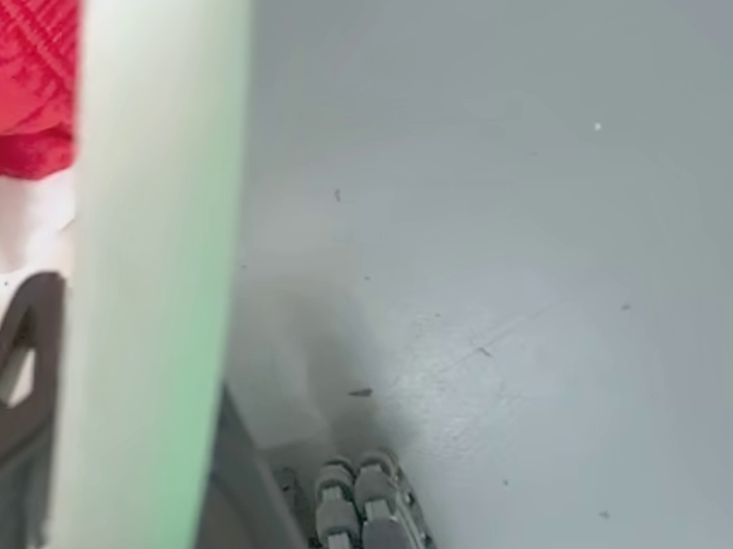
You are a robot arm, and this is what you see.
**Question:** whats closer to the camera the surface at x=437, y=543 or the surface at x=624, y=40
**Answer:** surface at x=624, y=40

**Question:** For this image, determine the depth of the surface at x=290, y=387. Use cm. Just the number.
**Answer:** 52.4

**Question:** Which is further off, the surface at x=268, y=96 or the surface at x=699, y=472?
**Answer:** surface at x=699, y=472

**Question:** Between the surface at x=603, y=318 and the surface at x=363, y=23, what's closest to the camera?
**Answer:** surface at x=363, y=23

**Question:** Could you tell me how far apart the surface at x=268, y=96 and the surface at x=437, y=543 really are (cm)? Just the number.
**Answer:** 30.3

